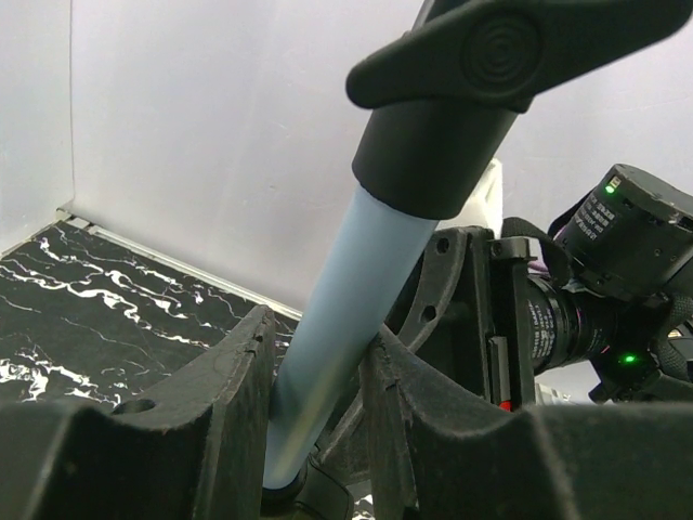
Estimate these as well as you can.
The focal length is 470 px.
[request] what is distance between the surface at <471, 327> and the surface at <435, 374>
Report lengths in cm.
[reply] 11.0 cm
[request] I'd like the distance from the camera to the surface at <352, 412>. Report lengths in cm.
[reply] 18.1 cm
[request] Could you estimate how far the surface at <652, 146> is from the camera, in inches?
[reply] 20.3 in
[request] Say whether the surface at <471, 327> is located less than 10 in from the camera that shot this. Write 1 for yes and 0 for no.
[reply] 1
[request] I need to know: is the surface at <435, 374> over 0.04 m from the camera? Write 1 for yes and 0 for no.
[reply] 1
